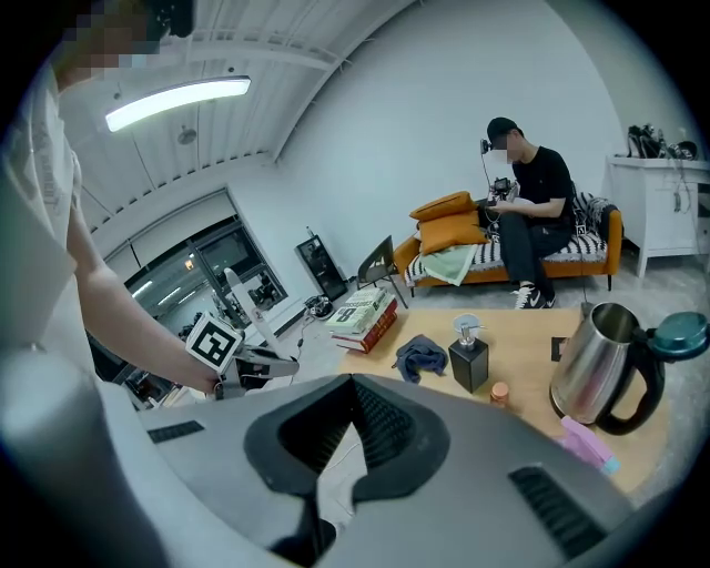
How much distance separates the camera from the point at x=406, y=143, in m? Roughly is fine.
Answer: Approx. 1.3 m
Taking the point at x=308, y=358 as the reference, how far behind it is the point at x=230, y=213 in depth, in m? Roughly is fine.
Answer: Approx. 0.6 m
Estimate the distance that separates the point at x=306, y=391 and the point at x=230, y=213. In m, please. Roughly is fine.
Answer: Approx. 3.2 m
